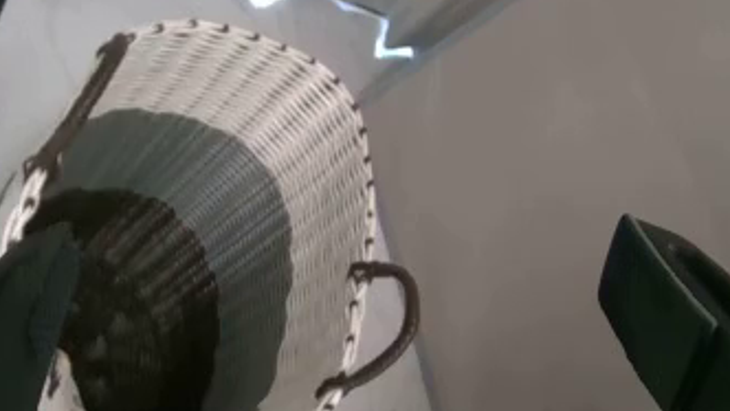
How far is the spot at (133, 365) from where the picture was taken? 0.91 m
If you stretched a string from the spot at (170, 73) straight to the spot at (412, 93), how long would it be? 0.83 m
Which one is closer up, the spot at (471, 104) or the spot at (161, 295)? the spot at (161, 295)
From the viewpoint of this shot, is the spot at (585, 25) under 0.8 m away? (Y/N) N
Distance between the spot at (440, 194) and the spot at (585, 25) please 0.38 m
Roughly how much farther back than the spot at (170, 73) is the spot at (412, 93)? 0.78 m
If I'm looking through this camera, how far away is the spot at (440, 194)? 1.39 m
